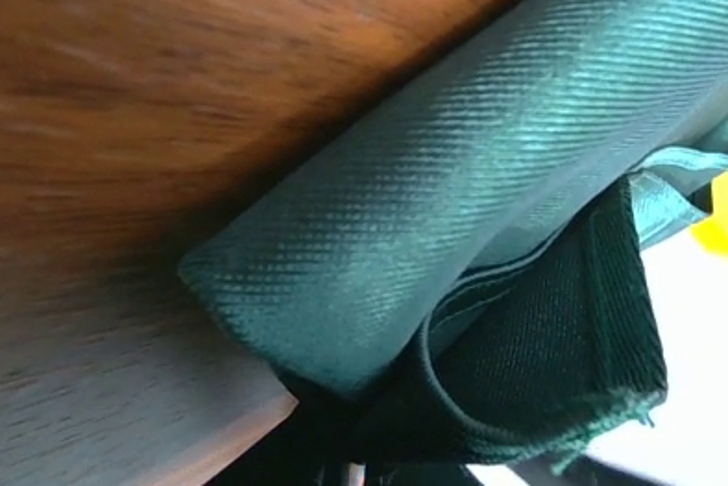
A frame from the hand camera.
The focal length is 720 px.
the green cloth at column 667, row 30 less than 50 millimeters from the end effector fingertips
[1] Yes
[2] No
[2]
